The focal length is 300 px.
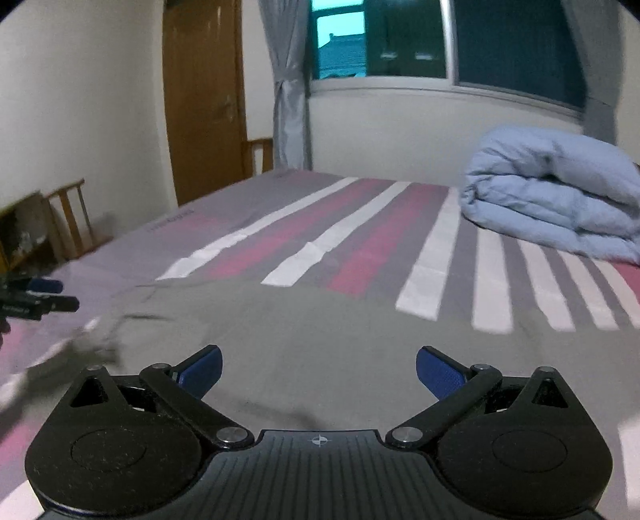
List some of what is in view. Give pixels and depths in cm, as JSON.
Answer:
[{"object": "brown door", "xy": [204, 100], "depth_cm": 165.6}, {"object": "rolled light-blue duvet", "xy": [560, 196], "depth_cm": 48.9}, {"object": "pants", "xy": [320, 320], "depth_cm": 37.5}, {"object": "wooden chair", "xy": [67, 216], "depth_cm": 128.0}]

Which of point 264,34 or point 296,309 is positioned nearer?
point 296,309

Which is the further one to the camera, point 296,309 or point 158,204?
point 158,204

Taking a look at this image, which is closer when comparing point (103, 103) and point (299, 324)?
point (299, 324)

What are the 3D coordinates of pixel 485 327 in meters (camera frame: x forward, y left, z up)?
(0.339, -0.211, -0.069)

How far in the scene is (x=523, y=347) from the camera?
299 mm

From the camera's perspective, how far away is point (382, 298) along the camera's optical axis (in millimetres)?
408

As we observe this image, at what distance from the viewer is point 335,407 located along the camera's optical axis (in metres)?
0.260

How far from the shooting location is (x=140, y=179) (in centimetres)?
190.1

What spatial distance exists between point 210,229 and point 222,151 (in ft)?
4.483

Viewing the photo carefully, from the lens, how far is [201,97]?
165.4cm

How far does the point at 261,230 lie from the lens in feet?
2.157

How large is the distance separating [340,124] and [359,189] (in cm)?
75.4

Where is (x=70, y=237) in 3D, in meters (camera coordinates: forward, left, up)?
(1.422, 1.631, 0.234)

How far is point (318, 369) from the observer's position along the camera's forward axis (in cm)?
30.4

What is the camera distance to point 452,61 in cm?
112.1

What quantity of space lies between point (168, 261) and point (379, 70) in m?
1.436

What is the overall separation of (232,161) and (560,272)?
6.096ft
